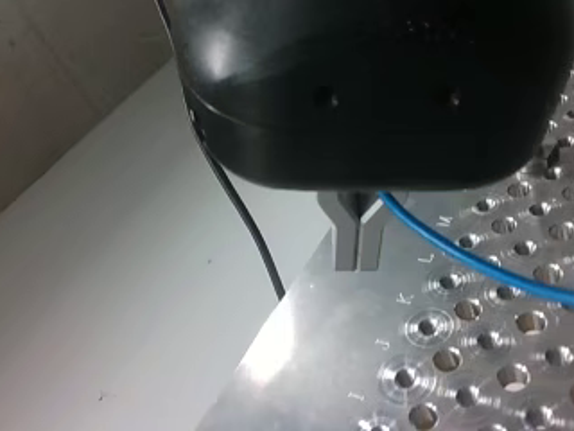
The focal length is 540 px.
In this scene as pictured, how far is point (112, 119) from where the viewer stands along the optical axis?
2.455 meters

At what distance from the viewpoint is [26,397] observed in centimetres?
127.7

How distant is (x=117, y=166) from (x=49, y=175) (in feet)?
1.217

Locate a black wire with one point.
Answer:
[248,223]

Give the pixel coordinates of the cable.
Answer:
(522, 284)

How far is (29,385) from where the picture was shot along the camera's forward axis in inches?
51.39

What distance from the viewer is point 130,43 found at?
8.477 feet

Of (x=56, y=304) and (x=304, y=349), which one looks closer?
(x=304, y=349)

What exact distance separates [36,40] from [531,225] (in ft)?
7.736

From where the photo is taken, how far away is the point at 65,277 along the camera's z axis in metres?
1.609

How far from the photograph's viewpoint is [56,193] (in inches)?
82.17

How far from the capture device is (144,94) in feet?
8.361

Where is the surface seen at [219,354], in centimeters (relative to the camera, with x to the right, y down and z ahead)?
(-14.0, 29.0, 113.6)

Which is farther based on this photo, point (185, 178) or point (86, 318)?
point (185, 178)

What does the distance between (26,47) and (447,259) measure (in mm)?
2316

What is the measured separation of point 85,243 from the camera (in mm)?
1718

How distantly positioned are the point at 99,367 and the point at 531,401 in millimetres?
1253

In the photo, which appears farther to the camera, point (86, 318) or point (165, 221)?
point (165, 221)

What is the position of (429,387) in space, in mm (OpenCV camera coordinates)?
(43, 52, 161)
